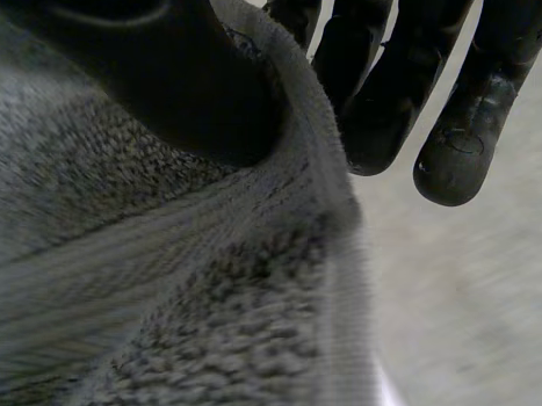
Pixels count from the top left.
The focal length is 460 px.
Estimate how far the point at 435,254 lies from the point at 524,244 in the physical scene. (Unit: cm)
10.4 cm
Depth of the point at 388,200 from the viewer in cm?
59.9 cm
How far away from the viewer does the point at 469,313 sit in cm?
55.1 cm
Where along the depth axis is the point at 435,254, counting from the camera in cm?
57.0 cm
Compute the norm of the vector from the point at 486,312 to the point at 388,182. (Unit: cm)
20.3 cm
